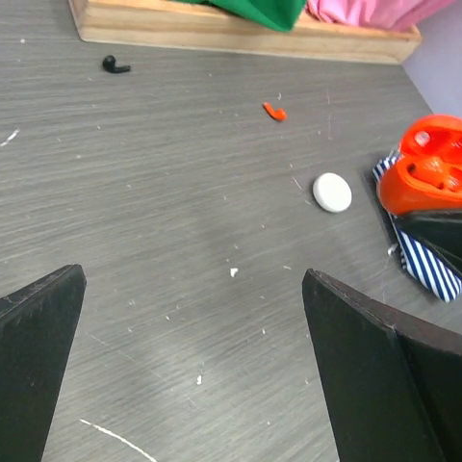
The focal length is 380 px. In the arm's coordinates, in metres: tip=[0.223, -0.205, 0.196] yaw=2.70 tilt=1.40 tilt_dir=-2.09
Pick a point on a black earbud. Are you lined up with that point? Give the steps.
Black earbud: pixel (108, 62)
Spot straight below the gripper: (107, 354)
Error right in the image ≈ -0.039 m
Error up in the image ≈ 0.296 m
Image right, in the arm's axes = (cos(yaw), sin(yaw)) = (cos(2.70), sin(2.70)) = (-0.904, 0.427)
Image up, in the arm's axes = (-sin(yaw), cos(yaw)) = (-0.427, -0.904)
Move = error right × image right + error up × image up = -0.039 × (-0.904, 0.427) + 0.296 × (-0.427, -0.904) = (-0.091, -0.284) m
New position = tip + move = (0.223, -0.205) + (-0.091, -0.284) = (0.132, -0.489) m
Length of the move = √((-0.091)² + (-0.284)²) = 0.298 m
Lined up (within 0.02 m)? 0.298 ≥ 0.02, so no
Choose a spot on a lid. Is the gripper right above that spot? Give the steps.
Lid: pixel (450, 139)
Spot straight below the gripper: (107, 354)
Error right in the image ≈ 0.111 m
Error up in the image ≈ 0.067 m
Image right, in the arm's axes = (cos(yaw), sin(yaw)) = (cos(2.70), sin(2.70)) = (-0.904, 0.427)
Image up, in the arm's axes = (-sin(yaw), cos(yaw)) = (-0.427, -0.904)
Move = error right × image right + error up × image up = 0.111 × (-0.904, 0.427) + 0.067 × (-0.427, -0.904) = (-0.129, -0.013) m
New position = tip + move = (0.223, -0.205) + (-0.129, -0.013) = (0.094, -0.218) m
Length of the move = √((-0.129)² + (-0.013)²) = 0.130 m
Lined up (within 0.02 m)? 0.130 ≥ 0.02, so no
